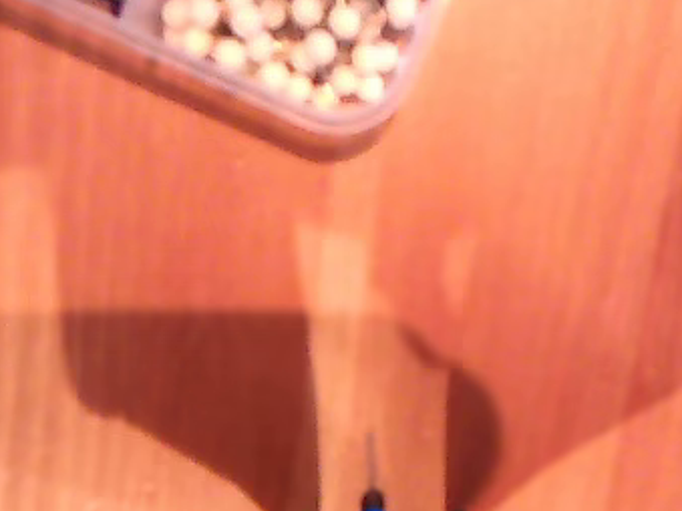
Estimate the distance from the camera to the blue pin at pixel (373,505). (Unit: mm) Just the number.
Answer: 133
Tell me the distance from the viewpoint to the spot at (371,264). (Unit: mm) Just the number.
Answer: 130
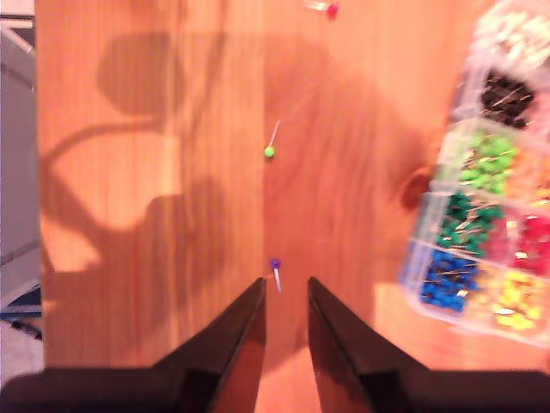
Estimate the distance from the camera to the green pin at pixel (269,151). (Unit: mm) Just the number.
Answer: 156
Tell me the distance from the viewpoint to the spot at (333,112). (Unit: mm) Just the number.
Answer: 159
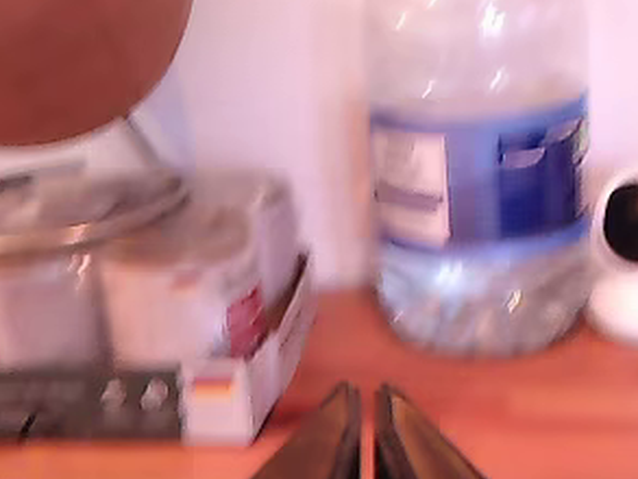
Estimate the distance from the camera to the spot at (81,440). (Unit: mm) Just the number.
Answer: 632
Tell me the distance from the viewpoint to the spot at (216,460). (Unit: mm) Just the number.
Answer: 597
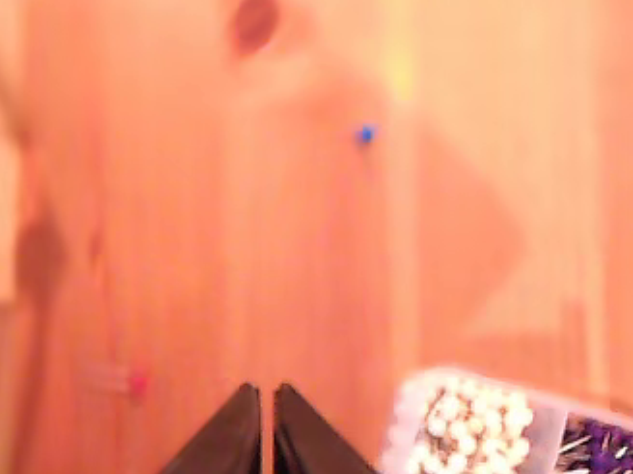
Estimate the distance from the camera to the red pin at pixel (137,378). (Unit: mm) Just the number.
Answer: 196
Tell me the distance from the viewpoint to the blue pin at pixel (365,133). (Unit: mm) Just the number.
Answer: 210
